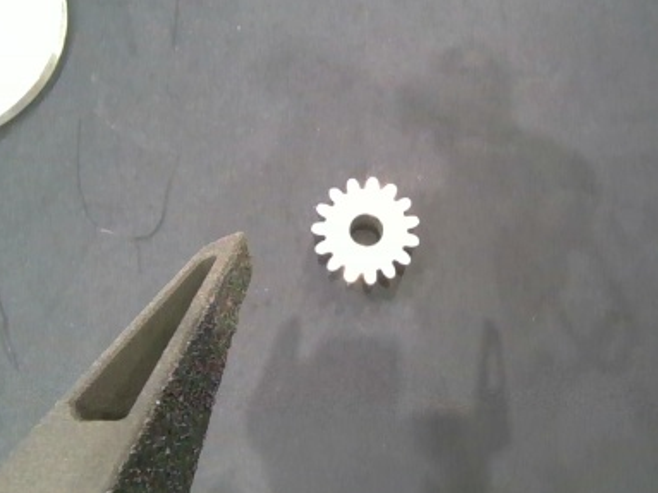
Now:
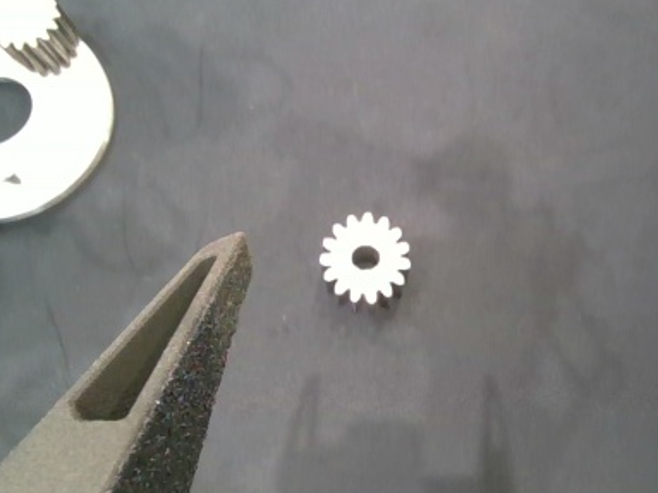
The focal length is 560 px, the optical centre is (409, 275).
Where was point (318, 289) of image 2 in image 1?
[307, 258]
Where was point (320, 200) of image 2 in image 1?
[316, 150]
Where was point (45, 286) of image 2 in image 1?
out of view
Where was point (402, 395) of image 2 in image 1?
[397, 387]
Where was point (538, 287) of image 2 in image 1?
[561, 273]
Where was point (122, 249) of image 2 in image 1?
[76, 193]
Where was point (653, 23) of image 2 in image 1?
out of view
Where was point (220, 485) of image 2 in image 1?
hidden
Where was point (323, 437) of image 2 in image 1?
[304, 428]
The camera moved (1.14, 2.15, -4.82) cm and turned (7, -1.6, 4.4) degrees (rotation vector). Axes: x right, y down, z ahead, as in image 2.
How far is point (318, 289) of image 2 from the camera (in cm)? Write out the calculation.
Same point in image 1: (307, 258)
Lens distortion: small
With the camera's turn undone = (307, 258) rotated by (-7, 1.6, -4.4) degrees = (324, 334)
Disparity in y = 334 - 289 = 45 px
Pixels from centre = 334 - 275 = 59 px
Depth = (focal length * move down - pixels from centre * move ahead) / disparity = (560 * 2.15 - 59 * (-4.82)) / 45 = (1204 - (-284.38)) / 45 = 1488.38 / 45 = 33.1 cm
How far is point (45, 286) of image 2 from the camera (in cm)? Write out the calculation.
Same point in image 1: out of view, so can't triangulate
Depth: about 32.3 cm
